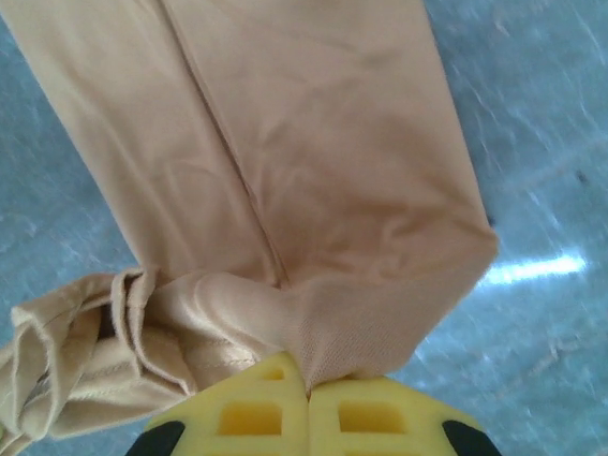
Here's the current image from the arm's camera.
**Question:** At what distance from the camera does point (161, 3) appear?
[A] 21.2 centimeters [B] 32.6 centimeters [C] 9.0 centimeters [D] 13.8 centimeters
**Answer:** A

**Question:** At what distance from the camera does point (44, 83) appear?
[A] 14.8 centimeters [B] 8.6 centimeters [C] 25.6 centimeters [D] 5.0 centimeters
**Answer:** C

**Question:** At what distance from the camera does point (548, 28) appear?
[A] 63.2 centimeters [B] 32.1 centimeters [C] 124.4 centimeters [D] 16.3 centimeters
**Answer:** D

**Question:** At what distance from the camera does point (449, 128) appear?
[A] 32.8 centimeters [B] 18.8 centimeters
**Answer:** B

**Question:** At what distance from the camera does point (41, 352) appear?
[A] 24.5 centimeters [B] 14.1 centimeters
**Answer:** B

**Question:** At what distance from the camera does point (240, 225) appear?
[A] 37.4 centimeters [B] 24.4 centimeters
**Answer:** B

